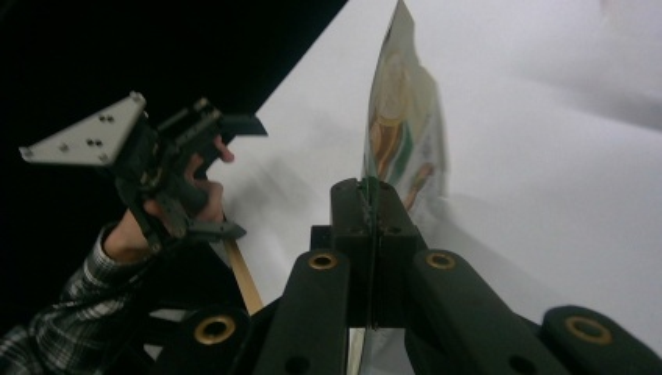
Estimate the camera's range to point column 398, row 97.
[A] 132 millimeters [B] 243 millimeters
A
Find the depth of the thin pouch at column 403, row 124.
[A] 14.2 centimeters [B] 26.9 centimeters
A
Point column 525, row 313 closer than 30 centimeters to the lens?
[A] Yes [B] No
A
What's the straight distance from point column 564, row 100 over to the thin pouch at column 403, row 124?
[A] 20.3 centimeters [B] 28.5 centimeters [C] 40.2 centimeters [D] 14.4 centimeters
D
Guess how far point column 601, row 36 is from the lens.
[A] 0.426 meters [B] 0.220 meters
B
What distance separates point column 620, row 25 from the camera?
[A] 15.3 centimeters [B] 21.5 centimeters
B
